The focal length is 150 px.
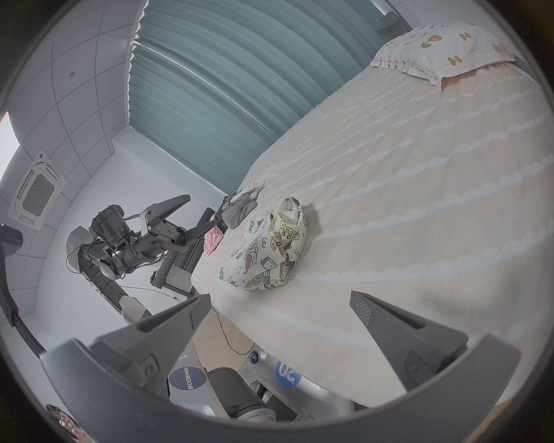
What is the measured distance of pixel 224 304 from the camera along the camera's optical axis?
41.0 centimetres

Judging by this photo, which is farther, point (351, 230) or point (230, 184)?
point (230, 184)

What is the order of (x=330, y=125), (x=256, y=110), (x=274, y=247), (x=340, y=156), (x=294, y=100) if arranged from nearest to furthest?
(x=274, y=247) < (x=340, y=156) < (x=330, y=125) < (x=294, y=100) < (x=256, y=110)

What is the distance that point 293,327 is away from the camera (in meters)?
0.203

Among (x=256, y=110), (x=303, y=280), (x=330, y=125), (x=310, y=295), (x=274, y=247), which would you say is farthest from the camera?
(x=256, y=110)

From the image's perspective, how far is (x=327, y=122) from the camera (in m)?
0.575

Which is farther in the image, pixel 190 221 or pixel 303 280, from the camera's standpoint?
pixel 190 221

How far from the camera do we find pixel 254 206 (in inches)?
26.93

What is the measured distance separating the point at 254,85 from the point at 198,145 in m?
1.266

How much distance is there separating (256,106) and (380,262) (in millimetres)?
1806

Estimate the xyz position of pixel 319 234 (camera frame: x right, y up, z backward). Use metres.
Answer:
(0.081, -0.023, -0.276)

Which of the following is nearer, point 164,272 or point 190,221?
point 164,272

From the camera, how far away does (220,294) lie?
0.476 m

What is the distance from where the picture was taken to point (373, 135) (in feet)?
0.933

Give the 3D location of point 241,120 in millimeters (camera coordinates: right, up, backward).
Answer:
(-412, 1190, -1517)

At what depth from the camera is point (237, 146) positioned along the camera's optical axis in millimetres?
1846

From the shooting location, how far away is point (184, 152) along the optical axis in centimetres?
214.6

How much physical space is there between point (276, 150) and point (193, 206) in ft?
6.800

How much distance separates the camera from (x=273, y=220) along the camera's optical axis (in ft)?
0.999

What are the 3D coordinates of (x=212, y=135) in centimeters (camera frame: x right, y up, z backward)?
(-87.6, 118.2, -177.3)

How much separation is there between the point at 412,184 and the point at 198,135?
2422mm

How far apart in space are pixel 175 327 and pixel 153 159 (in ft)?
10.460

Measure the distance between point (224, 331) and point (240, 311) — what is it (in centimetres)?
114.6
